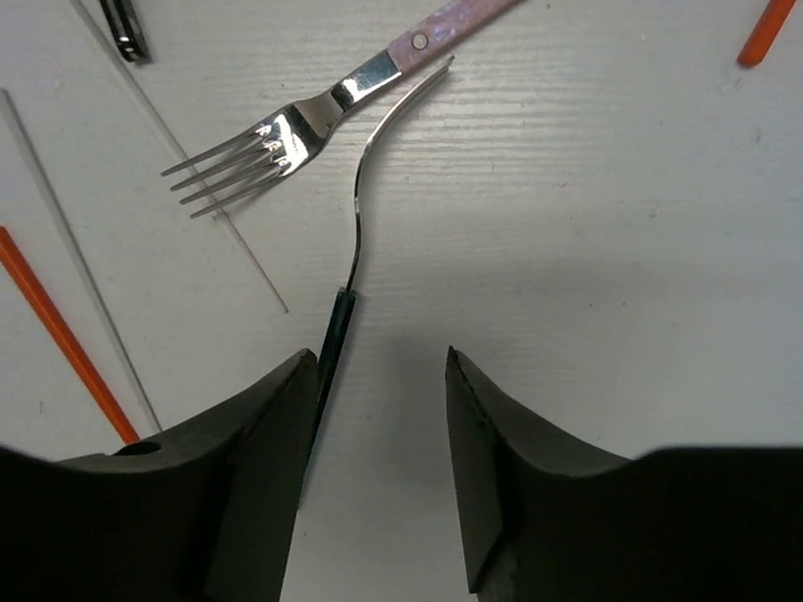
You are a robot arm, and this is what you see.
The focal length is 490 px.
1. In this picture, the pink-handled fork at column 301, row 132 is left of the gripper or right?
left
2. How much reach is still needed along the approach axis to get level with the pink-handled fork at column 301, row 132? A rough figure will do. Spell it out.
one hundred three millimetres
